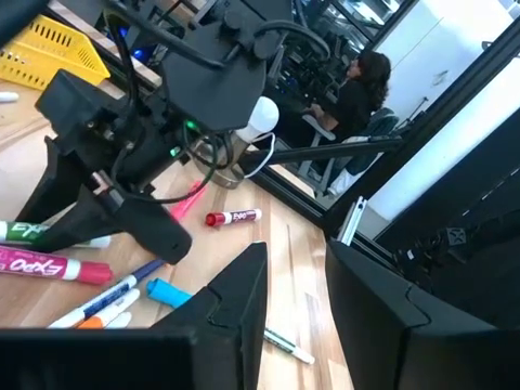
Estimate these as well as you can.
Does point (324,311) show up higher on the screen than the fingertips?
no

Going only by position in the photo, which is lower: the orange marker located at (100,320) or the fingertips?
the orange marker located at (100,320)

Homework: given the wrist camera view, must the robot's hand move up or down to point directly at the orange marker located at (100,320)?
down

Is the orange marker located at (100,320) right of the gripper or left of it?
left

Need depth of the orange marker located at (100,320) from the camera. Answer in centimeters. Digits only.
26.5

